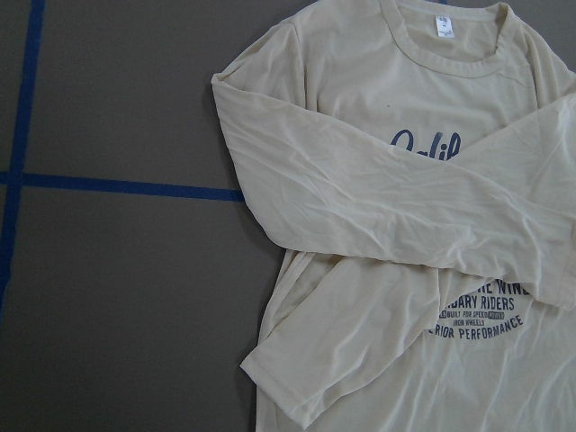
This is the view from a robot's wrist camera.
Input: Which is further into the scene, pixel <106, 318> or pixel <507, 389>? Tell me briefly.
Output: Of pixel <106, 318> and pixel <507, 389>, the one sitting further away is pixel <507, 389>.
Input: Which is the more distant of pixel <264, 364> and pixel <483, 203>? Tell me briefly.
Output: Ranking pixel <264, 364> and pixel <483, 203> by depth, the farther comes out as pixel <483, 203>.
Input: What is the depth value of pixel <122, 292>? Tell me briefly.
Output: Pixel <122, 292> has a depth from the camera of 32.4 centimeters.
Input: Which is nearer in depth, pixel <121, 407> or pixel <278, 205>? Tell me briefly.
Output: Depth-wise, of pixel <121, 407> and pixel <278, 205>, the nearer is pixel <121, 407>.
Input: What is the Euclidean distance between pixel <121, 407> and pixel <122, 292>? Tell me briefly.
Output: The distance separating pixel <121, 407> and pixel <122, 292> is roughly 8.5 centimeters.
